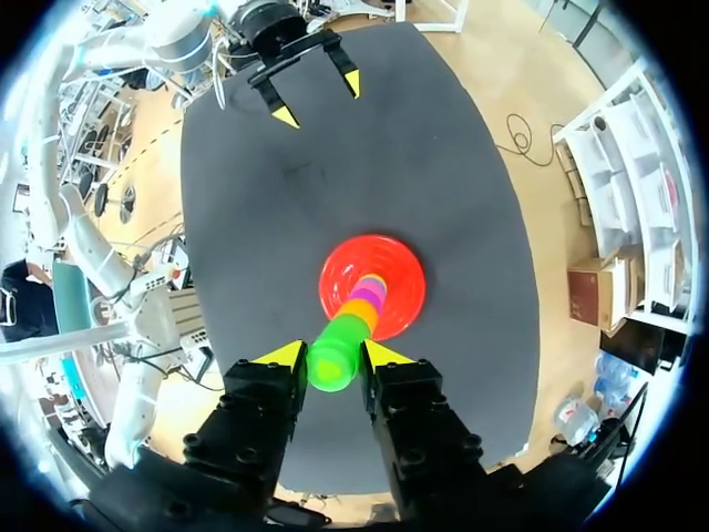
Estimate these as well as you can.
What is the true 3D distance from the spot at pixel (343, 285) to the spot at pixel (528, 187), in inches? Roughly 50.3in in a straight line.
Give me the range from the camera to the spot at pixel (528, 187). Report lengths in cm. Approximately 95.2cm.
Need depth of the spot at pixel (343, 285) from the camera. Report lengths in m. 0.365m.
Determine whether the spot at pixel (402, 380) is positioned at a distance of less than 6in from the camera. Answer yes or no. Yes.
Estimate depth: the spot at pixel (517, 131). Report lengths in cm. Roughly 94.7cm from the viewpoint.
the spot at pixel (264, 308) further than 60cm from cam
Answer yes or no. No.
